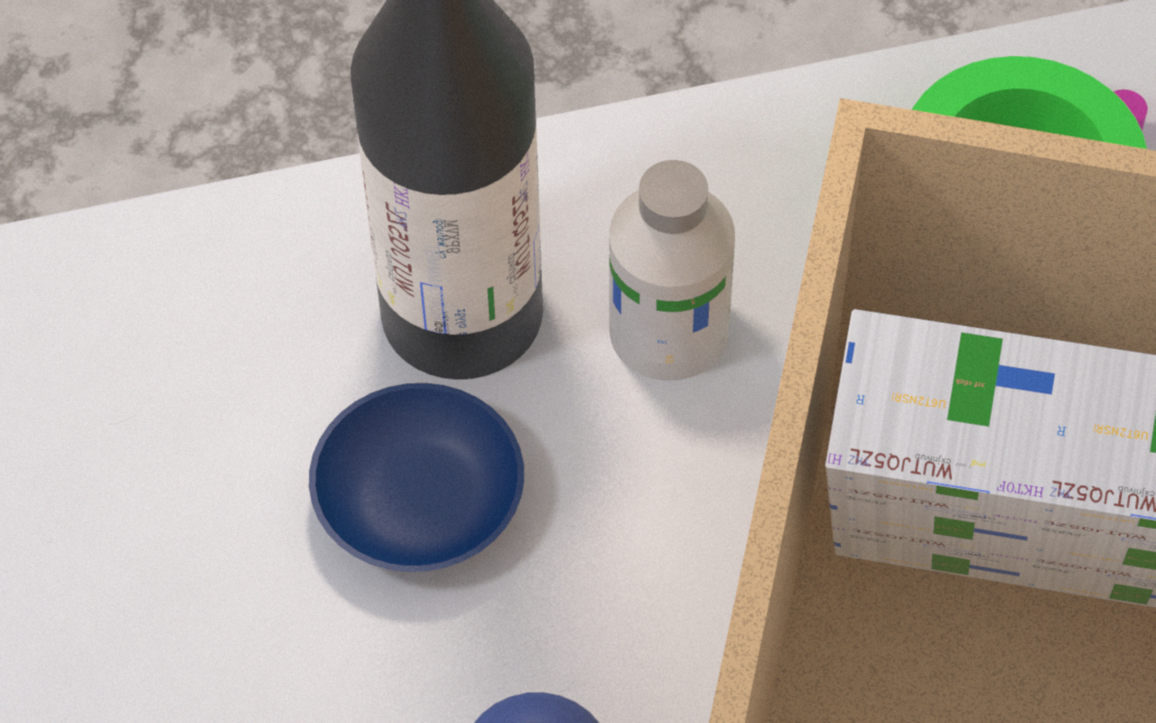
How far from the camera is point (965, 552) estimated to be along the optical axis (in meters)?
1.181

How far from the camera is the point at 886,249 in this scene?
3.983ft

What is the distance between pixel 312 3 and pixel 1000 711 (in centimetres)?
147.5

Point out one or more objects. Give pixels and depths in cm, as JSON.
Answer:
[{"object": "bottle", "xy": [670, 274], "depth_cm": 127.1}]

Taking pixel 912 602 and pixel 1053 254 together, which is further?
pixel 912 602

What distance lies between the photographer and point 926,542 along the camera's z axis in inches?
46.33

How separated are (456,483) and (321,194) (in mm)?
174

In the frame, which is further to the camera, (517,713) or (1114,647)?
(1114,647)

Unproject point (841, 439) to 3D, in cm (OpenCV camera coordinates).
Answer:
(9.7, 2.9, 107.9)

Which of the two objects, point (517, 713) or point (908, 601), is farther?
point (908, 601)

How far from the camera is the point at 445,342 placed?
4.317ft

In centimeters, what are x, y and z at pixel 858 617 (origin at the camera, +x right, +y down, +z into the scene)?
(12.3, 11.2, 127.5)

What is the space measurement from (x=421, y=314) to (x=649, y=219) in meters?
0.117

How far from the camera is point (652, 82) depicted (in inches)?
99.94

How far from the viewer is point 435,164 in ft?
3.924

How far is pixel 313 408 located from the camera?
1336 millimetres

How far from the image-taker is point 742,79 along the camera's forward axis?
4.693 ft

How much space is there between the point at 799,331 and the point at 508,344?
0.857 ft
